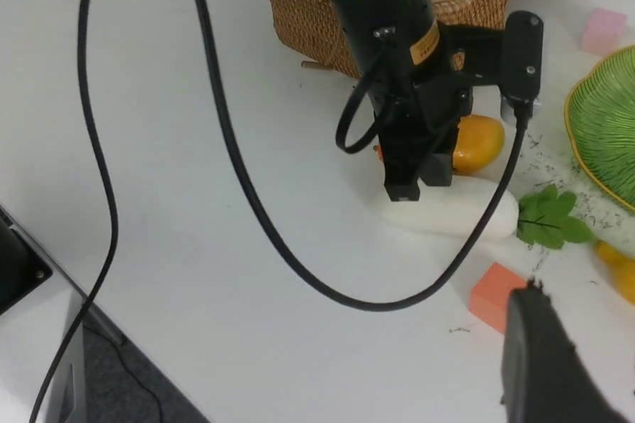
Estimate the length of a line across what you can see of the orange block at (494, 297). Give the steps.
Physical size ≈ 4.8 cm
Edges: (481, 320), (511, 271)
Size in the image = √((511 - 481)² + (320 - 271)²) = 57 px
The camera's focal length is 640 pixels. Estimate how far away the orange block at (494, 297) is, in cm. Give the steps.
Distance = focal length · physical size / size in the image = 640 · 4.8 / 57 = 53.9 cm
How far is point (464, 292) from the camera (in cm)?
54.6
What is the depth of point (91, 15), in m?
0.884
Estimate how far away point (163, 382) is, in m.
0.550
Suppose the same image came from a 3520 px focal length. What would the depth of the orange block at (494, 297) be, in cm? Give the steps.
Distance = focal length · physical size / size in the image = 3520 · 4.8 / 57 = 296.4 cm
